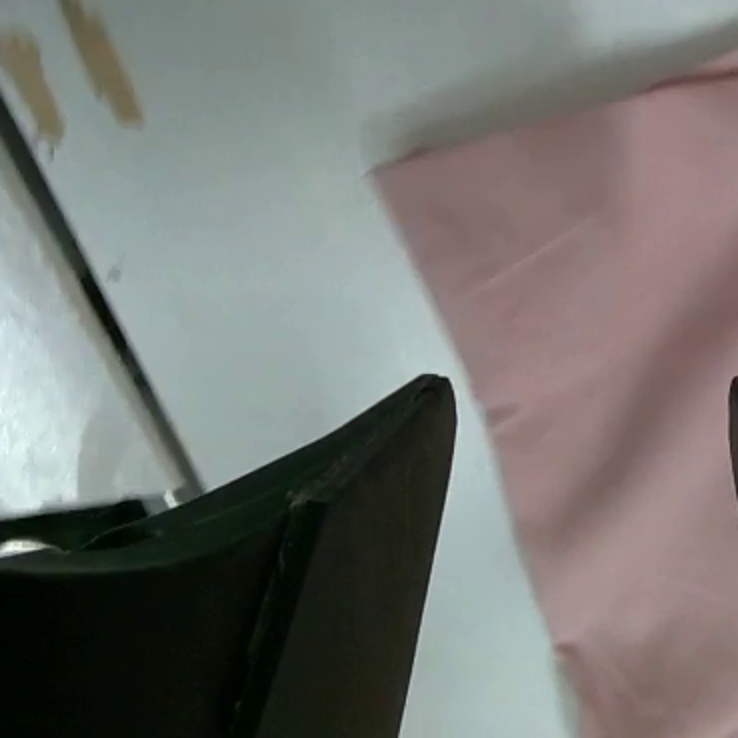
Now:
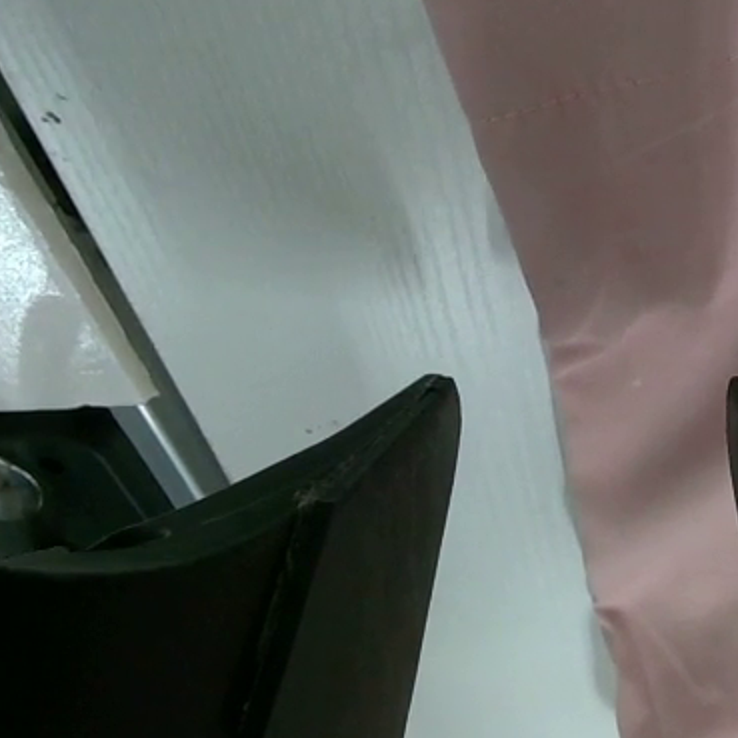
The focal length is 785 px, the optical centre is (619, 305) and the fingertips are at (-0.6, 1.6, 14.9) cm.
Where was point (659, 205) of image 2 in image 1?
[548, 295]
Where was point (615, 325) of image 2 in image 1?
[529, 387]
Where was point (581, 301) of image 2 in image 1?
[502, 371]
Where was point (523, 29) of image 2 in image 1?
[442, 187]
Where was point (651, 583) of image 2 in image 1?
[595, 614]
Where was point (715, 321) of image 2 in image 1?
[602, 382]
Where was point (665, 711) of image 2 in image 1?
[618, 731]
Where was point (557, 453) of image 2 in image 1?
[501, 501]
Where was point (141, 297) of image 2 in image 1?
[173, 410]
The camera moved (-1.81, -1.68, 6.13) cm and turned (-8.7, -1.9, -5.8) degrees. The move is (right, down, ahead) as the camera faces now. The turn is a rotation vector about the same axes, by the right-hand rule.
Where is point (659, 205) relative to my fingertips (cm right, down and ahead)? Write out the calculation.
Same point in image 1: (548, 295)
Lens distortion: small
Corrected for the turn = (548, 295) rotated by (8.7, 1.9, 5.8) degrees = (581, 169)
Parallax in x = 581 − 659 = -78 px
Pixels from centre = 581 − 619 = -38 px
Depth = (focal length × move right − pixels from centre × move ahead) ÷ parallax = (785 × (-1.81) − (-38) × 6.13) ÷ (-78) = (-1420.85 − (-232.94)) ÷ (-78) = -1187.91 ÷ (-78) = 15.2 cm
Right of the camera = (x − centre x) × depth ÷ focal length = (659 − 619) × 15.2 ÷ 785 = 0.8 cm
Down from the camera = (y − centre y) × depth ÷ focal length = (205 − 305) × 15.2 ÷ 785 = -1.9 cm
Offset = (right, down, depth) − fingertips = (0.8, -1.9, 15.2) − (-0.6, 1.6, 14.9) = (1.4, -3.5, 0.3) cm
If I closed now, would that point be between the fingertips? no
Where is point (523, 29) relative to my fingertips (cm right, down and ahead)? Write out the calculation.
Same point in image 1: (442, 187)
Lens distortion: small
Corrected for the turn = (442, 187) rotated by (8.7, 1.9, 5.8) degrees = (482, 46)
Parallax in x = 482 − 523 = -41 px
Pixels from centre = 482 − 619 = -137 px
Depth = (focal length × move right − pixels from centre × move ahead) ÷ parallax = (785 × (-1.81) − (-137) × 6.13) ÷ (-41) = (-1420.85 − (-839.81)) ÷ (-41) = -581.04 ÷ (-41) = 14.2 cm
Right of the camera = (x − centre x) × depth ÷ focal length = (523 − 619) × 14.2 ÷ 785 = -1.7 cm
Down from the camera = (y − centre y) × depth ÷ focal length = (29 − 305) × 14.2 ÷ 785 = -5.0 cm
Offset = (right, down, depth) − fingertips = (-1.7, -5.0, 14.2) − (-0.6, 1.6, 14.9) = (-1.1, -6.6, -0.7) cm
If I closed now, would that point be between the fingertips? no
